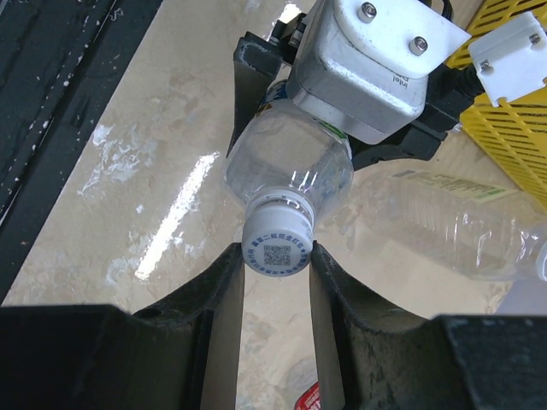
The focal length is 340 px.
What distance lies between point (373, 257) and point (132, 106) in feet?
1.178

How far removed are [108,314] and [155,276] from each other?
370 millimetres

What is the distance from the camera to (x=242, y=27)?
341mm

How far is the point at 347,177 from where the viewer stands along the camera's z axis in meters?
0.178

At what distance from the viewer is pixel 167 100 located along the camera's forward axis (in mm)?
335

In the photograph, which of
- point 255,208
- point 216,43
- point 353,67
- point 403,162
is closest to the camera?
point 353,67

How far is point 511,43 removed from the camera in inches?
3.86

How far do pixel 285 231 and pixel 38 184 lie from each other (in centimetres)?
30.1

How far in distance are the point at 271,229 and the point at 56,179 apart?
29.0 centimetres

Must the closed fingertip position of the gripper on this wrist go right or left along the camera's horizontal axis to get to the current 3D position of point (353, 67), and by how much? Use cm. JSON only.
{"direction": "right", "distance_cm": 2.4}

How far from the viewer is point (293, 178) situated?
0.162m

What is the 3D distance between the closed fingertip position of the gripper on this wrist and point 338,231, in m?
0.308

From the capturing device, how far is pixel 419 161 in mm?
462

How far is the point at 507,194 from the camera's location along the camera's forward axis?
0.301m

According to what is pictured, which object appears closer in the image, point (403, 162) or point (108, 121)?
point (108, 121)

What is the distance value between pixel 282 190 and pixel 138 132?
0.811 ft

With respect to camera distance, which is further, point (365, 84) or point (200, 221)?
point (200, 221)

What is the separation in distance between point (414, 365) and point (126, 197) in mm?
359

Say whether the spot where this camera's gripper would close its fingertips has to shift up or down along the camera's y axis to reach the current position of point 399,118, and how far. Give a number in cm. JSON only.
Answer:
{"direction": "up", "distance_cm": 4.8}

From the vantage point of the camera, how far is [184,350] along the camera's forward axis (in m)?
0.049

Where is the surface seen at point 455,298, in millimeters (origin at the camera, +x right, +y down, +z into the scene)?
(296, 149, 564)

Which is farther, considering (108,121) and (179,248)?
(179,248)

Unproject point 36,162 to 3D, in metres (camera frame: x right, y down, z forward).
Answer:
(-0.229, -0.045, 0.311)

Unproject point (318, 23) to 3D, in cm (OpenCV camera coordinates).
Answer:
(1.2, -5.9, 10.5)

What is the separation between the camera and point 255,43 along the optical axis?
14.9 cm

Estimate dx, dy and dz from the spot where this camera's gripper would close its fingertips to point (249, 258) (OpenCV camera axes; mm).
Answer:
(-10, 0, -26)

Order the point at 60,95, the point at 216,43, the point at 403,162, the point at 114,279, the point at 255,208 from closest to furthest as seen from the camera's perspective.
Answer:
the point at 255,208 < the point at 60,95 < the point at 216,43 < the point at 114,279 < the point at 403,162
